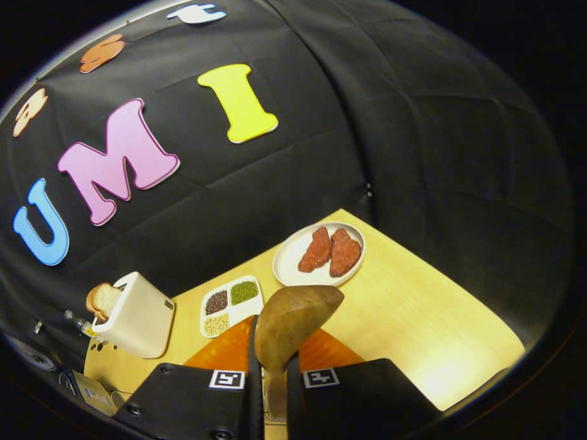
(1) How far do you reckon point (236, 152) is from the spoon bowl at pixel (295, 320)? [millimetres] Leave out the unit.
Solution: 553
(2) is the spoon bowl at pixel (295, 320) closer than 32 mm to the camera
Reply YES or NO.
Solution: NO
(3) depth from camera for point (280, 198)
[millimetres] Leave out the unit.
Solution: 631
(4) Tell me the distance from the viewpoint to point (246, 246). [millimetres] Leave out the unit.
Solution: 630
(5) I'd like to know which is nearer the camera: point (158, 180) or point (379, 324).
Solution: point (379, 324)
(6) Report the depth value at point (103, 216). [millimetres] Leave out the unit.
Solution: 407
